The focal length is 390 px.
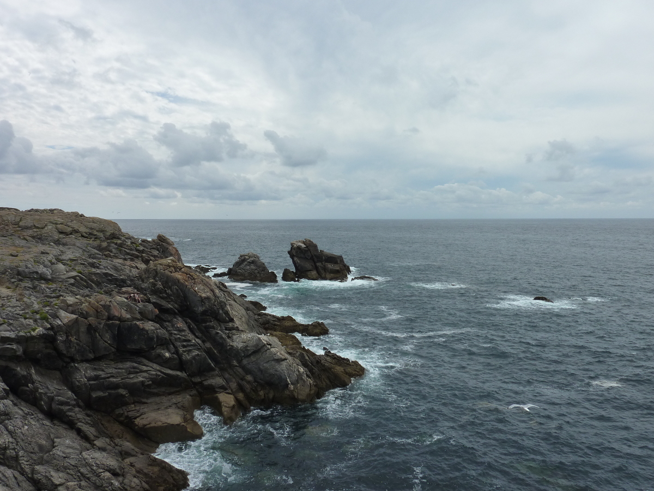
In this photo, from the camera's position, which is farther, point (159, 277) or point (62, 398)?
point (159, 277)

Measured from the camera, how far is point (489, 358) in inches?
1908

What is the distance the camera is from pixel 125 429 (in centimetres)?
2914

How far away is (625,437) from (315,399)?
2665 cm

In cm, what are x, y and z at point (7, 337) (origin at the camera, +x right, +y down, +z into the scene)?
(-2176, 629, 2666)

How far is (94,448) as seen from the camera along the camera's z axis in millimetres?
25344

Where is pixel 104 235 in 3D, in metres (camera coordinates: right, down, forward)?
(-28.68, -1.23, 50.44)

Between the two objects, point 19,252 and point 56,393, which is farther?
point 19,252

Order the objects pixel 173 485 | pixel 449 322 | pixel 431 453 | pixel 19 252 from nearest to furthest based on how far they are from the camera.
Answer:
pixel 173 485
pixel 431 453
pixel 19 252
pixel 449 322

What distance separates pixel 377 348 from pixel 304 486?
2614 centimetres

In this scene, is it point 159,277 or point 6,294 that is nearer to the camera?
point 6,294

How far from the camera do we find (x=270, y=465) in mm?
28891

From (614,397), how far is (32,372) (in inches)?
1986

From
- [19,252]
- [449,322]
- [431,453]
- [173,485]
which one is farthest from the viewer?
[449,322]

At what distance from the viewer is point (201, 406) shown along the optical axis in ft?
115

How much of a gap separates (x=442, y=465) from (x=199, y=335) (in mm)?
24291

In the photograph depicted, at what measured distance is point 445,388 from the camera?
41.2 m

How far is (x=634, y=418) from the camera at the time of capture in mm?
35094

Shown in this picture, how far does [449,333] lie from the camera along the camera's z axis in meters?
57.3

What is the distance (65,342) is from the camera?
29.4m

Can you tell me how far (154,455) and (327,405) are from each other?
50.7 feet

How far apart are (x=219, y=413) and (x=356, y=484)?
1377cm

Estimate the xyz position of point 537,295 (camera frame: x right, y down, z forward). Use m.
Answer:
(42.56, 10.08, 79.12)
